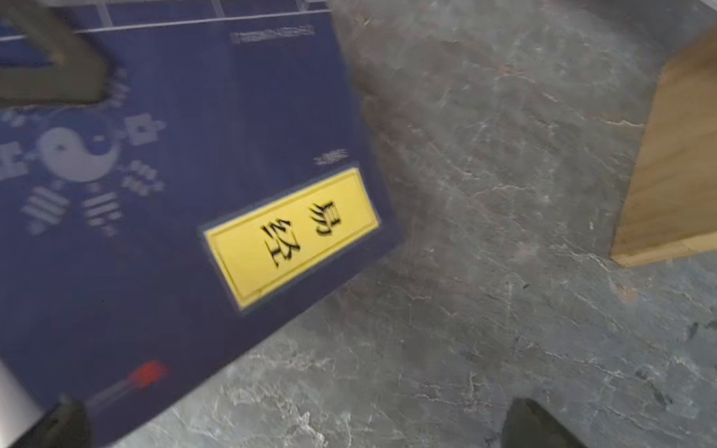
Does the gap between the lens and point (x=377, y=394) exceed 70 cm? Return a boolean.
false
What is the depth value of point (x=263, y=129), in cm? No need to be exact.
19 cm
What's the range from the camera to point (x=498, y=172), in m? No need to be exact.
0.37 m
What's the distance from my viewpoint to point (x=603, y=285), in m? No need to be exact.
0.37 m
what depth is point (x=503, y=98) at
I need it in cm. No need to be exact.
39 cm
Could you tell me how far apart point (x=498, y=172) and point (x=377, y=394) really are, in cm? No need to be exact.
18 cm
